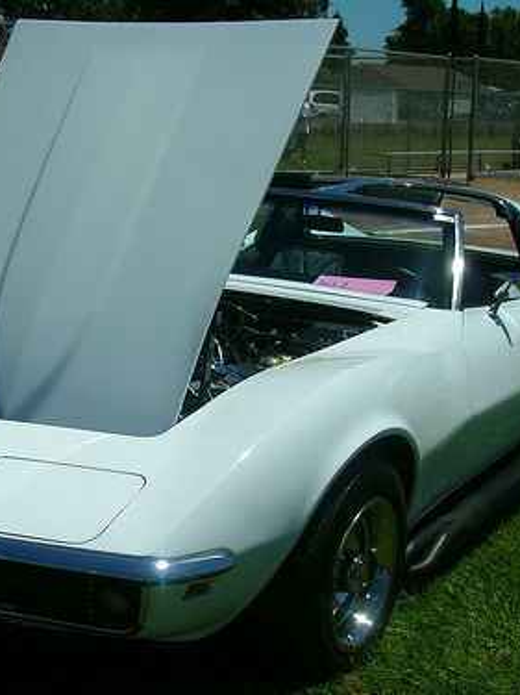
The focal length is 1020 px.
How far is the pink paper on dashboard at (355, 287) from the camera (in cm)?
390.8
